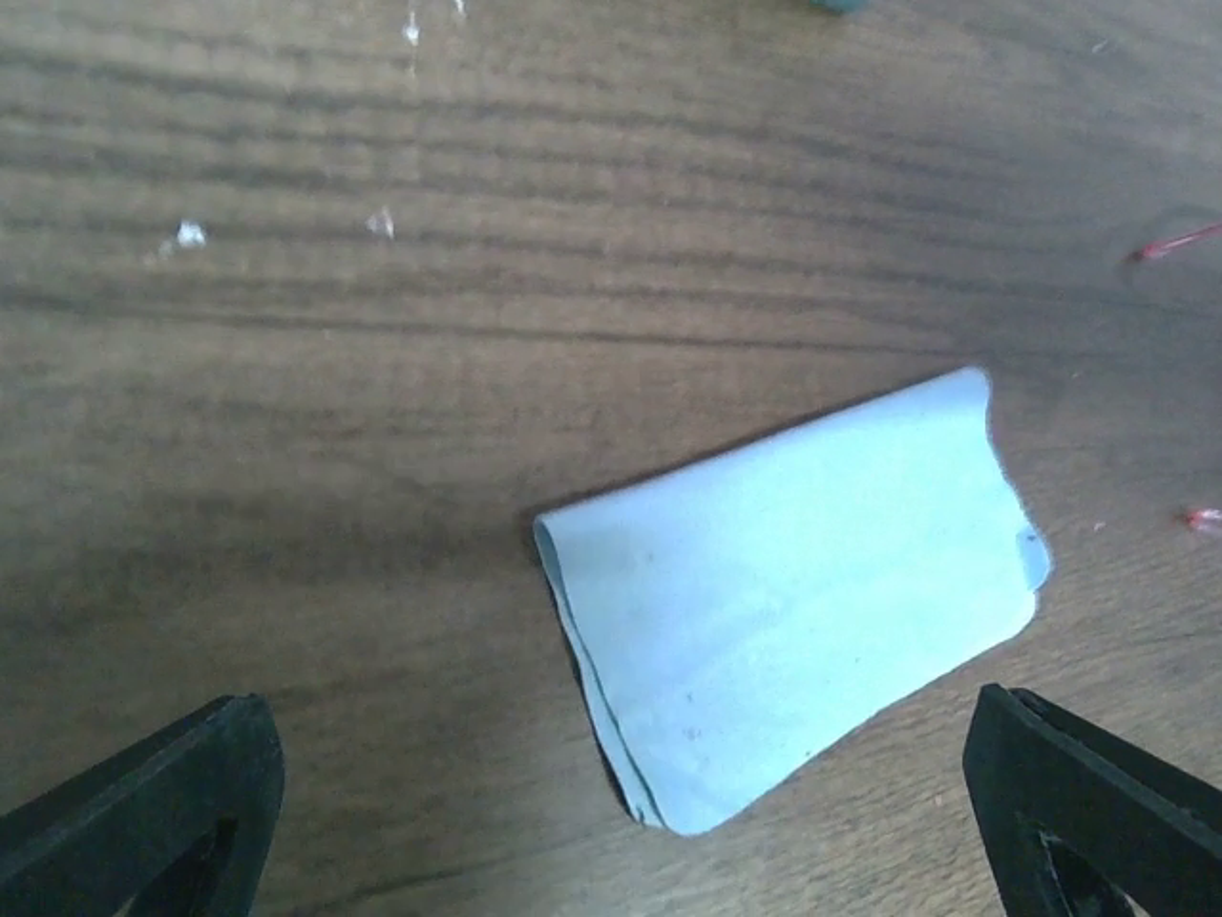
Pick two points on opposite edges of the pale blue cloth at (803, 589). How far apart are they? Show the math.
True size ≈ 6.8 cm
Opposite edges: (753, 444), (852, 729)
Apparent size = √((852 - 753)² + (729 - 444)²) = 302 px
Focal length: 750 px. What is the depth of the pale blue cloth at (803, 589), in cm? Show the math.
Distance = focal length · true size / apparent size = 750 · 6.8 / 302 = 16.9 cm
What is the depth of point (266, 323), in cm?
13.3
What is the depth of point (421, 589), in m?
0.13
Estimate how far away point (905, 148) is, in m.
0.23
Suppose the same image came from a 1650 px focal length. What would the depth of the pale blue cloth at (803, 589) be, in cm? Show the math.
Distance = focal length · true size / apparent size = 1650 · 6.8 / 302 = 37.2 cm
